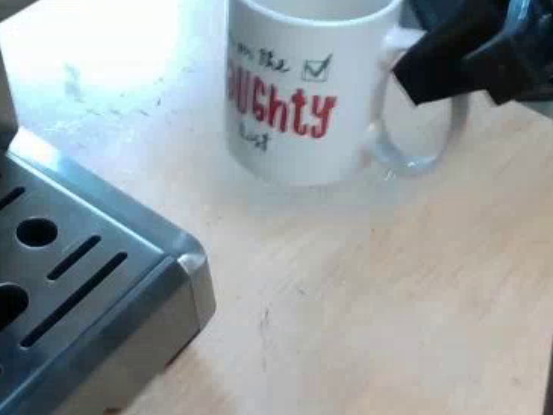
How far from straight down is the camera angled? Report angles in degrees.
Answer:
44
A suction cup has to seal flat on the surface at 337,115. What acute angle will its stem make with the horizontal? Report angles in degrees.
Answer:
1
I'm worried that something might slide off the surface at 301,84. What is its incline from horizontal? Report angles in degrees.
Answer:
87
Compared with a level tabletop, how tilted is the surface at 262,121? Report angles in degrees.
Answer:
84
